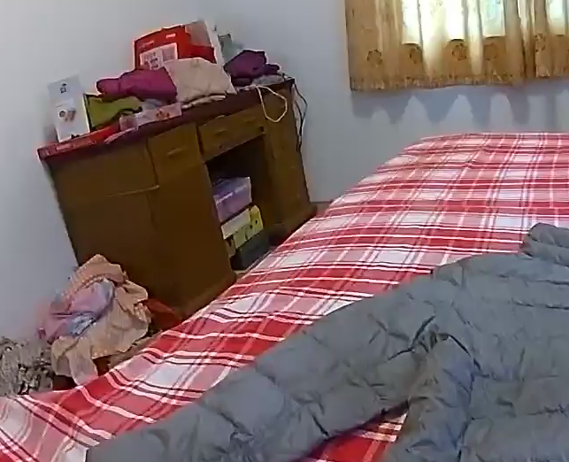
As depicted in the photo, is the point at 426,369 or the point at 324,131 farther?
the point at 324,131

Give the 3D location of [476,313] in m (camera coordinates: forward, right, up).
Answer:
(0.532, 0.196, -0.084)

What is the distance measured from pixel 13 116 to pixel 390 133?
5.642ft

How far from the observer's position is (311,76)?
2687mm

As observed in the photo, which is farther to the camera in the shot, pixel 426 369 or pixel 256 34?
pixel 256 34

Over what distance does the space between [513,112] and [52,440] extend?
7.573 feet

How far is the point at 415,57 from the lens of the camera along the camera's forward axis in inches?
94.00

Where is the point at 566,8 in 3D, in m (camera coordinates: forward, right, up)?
(1.993, 1.121, 1.011)

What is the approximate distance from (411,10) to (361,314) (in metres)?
2.11

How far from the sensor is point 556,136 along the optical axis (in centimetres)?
146.2

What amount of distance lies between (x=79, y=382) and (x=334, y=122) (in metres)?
1.71

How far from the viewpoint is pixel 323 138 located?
277.1 centimetres

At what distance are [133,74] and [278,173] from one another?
847 mm

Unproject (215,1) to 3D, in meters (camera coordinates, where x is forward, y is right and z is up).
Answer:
(2.777, -0.432, 1.234)

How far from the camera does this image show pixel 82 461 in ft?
1.61

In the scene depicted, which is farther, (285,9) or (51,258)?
(285,9)

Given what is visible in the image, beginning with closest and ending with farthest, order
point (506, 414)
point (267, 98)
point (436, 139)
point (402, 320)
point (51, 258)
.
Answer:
point (506, 414), point (402, 320), point (436, 139), point (51, 258), point (267, 98)

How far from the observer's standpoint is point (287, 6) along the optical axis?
2.62 meters

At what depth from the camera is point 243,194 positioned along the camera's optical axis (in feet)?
8.08

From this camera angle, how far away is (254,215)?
8.388ft

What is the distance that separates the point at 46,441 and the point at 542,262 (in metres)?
0.62

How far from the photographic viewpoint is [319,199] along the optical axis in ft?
9.49

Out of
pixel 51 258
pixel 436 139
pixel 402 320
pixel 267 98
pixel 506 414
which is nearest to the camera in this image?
pixel 506 414
